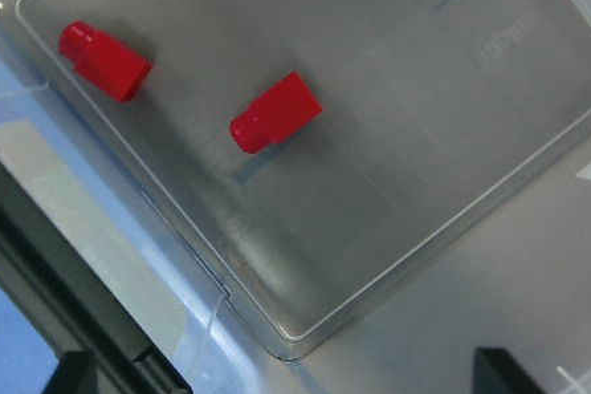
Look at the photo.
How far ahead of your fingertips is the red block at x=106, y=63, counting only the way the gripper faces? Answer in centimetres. 23.7
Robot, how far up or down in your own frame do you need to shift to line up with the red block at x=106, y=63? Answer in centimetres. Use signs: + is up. 7.9
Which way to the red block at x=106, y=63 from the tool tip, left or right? left
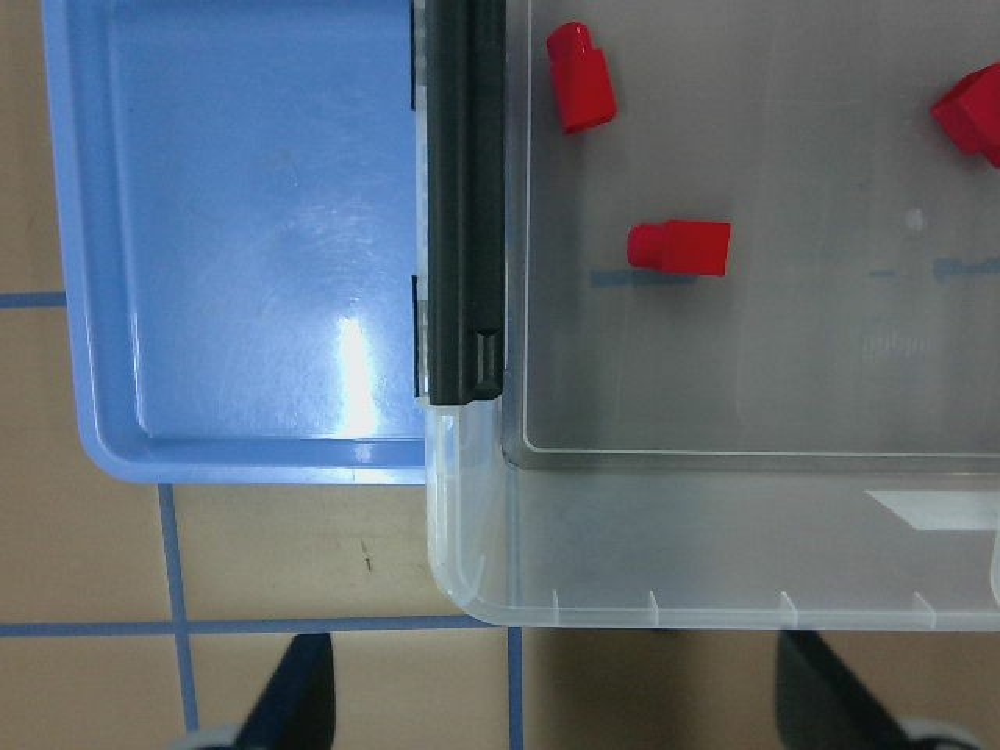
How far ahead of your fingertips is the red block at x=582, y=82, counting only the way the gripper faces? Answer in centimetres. 27.9
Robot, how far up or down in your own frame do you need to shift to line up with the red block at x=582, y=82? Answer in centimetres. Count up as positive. 20.0
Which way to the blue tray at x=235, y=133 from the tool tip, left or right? left
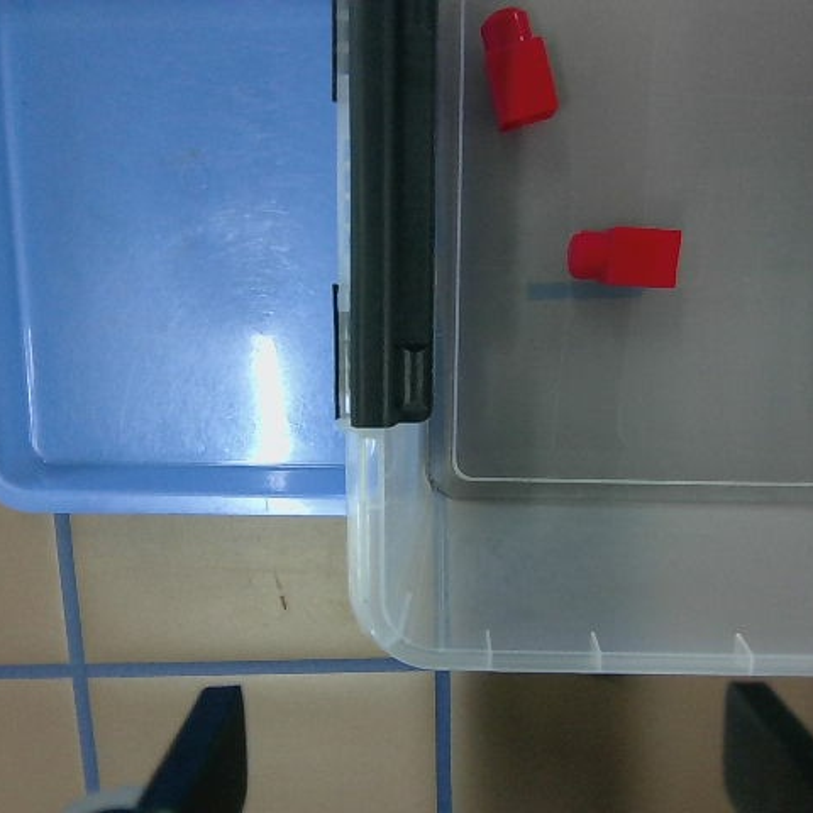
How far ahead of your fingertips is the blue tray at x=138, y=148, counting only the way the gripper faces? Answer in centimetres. 31.6
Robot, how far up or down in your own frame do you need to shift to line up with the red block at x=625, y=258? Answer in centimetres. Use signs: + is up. 11.1
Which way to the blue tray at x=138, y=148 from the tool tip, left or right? left
